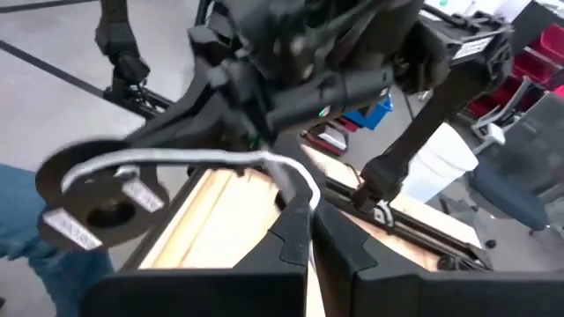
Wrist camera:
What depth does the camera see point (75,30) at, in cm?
I'd estimate 203.2 centimeters.
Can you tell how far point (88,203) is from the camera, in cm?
It's about 15.7 centimeters away.
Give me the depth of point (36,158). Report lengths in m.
Approximately 1.255 meters.
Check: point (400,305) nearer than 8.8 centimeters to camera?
yes
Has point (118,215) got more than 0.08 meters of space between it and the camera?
yes
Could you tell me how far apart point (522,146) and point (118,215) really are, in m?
Roughly 2.534 meters.
